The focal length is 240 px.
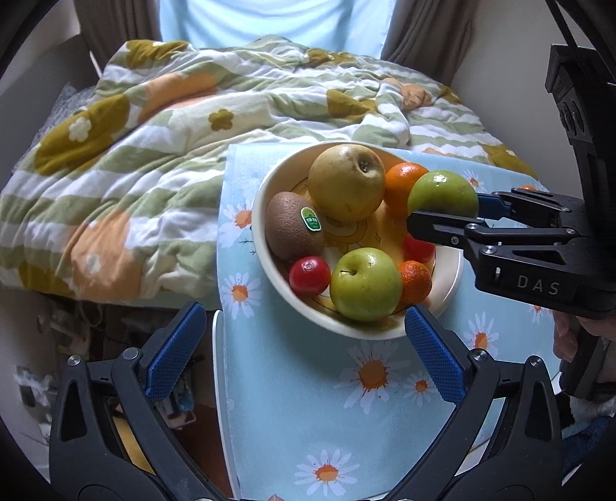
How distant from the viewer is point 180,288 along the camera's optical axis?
378 millimetres

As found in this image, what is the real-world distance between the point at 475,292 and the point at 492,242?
168 millimetres

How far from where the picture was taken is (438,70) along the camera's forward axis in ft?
3.387

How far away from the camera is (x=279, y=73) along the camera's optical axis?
2.151ft

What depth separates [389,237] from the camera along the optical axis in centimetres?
22.3

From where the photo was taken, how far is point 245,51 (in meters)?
0.619

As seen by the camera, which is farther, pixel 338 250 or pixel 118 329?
pixel 118 329

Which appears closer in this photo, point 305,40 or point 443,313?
point 443,313

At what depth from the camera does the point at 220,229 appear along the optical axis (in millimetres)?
212

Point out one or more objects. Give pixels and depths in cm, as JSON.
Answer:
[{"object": "bowl", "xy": [270, 270], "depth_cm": 16.4}, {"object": "quilt", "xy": [154, 154], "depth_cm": 47.0}]

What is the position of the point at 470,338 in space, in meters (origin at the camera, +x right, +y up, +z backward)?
(0.170, -0.106, -0.185)

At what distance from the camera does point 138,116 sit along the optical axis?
1.555ft

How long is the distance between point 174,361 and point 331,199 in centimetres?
15.9

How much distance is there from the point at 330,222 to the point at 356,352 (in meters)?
0.119

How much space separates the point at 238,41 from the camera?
95.1cm

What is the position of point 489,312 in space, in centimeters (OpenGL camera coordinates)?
(20.9, -8.7, -20.0)

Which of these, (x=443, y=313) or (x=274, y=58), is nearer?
(x=443, y=313)

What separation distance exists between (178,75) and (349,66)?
67.9cm
